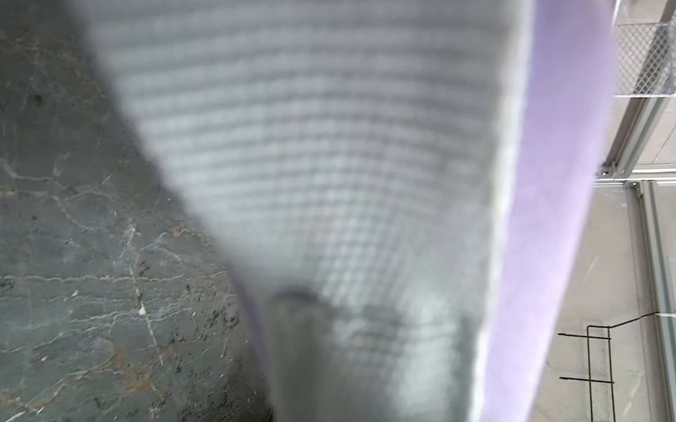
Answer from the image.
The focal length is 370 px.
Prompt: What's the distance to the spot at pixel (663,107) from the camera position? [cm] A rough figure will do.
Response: 48 cm

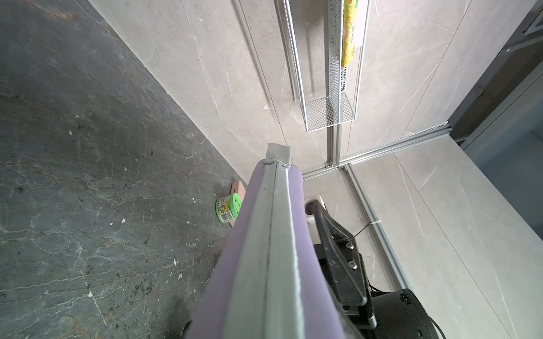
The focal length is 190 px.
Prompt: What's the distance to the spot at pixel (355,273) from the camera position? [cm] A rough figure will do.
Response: 16 cm

